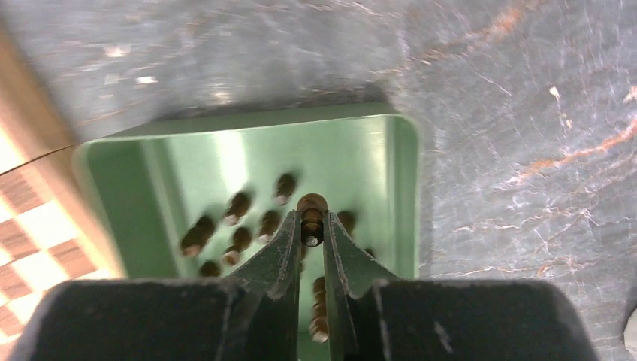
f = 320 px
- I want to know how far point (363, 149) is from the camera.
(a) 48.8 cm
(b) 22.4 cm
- (b) 22.4 cm
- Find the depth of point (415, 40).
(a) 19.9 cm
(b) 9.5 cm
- (a) 19.9 cm
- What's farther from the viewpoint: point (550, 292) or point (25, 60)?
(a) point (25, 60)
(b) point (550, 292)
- (a) point (25, 60)
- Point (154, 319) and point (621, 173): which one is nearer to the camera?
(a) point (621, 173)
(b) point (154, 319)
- (b) point (154, 319)
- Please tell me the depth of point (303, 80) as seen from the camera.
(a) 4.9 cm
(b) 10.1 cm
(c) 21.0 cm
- (c) 21.0 cm
